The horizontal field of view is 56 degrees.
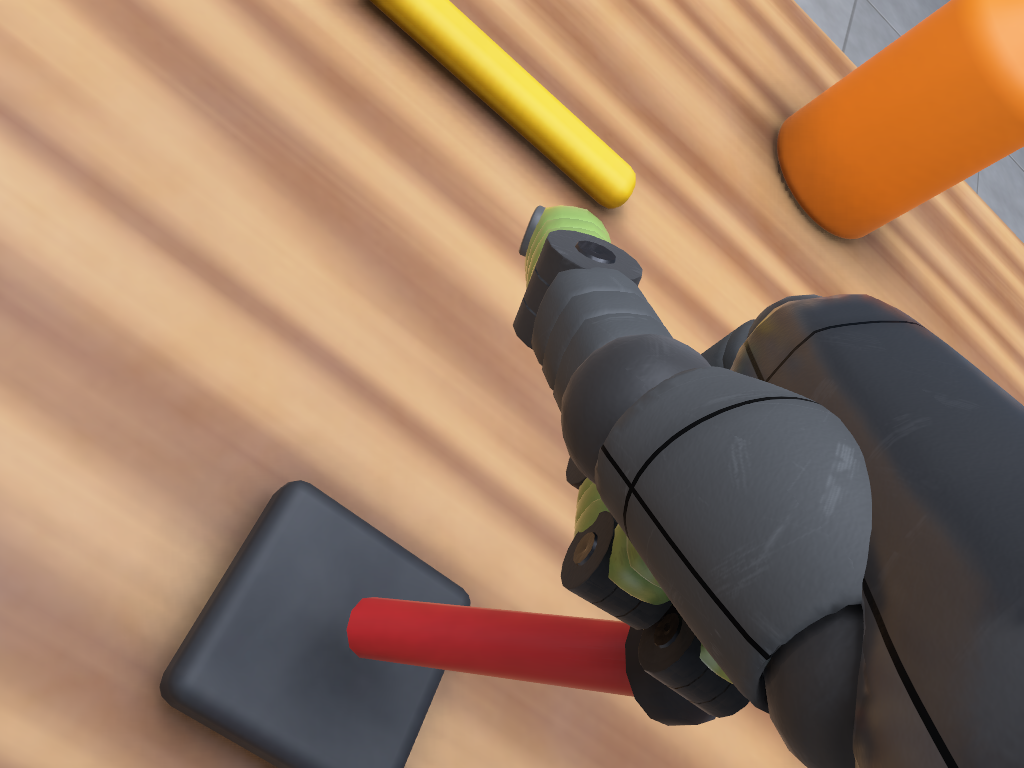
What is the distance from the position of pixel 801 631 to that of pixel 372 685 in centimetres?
19.2

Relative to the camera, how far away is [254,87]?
339mm

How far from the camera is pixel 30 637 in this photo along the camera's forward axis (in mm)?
237

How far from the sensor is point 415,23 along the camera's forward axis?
15.07 inches

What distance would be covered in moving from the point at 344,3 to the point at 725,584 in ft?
1.12

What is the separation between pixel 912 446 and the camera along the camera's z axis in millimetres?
99

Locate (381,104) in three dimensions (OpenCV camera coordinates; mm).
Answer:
(-51, -109, 371)

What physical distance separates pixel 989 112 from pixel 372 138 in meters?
0.29

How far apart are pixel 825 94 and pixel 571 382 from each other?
44.2 cm

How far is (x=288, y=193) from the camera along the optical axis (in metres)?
0.33

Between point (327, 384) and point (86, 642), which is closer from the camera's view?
point (86, 642)

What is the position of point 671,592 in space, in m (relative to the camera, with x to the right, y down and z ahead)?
(0.018, 0.024, 0.110)

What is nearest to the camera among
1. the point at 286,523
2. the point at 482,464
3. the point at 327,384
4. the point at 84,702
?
the point at 84,702

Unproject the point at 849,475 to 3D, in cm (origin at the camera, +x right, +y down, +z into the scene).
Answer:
(3.5, 1.0, 9.9)

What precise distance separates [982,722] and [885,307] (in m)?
0.07

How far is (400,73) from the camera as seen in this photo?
0.38 m

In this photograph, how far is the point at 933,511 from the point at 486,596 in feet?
0.79

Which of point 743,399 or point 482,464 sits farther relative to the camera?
point 482,464

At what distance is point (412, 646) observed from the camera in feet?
0.78

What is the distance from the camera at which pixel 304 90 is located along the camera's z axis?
1.153 feet

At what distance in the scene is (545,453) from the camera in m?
0.35

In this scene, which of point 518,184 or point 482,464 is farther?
point 518,184

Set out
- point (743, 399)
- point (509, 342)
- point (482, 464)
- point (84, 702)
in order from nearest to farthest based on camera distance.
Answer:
point (743, 399) < point (84, 702) < point (482, 464) < point (509, 342)
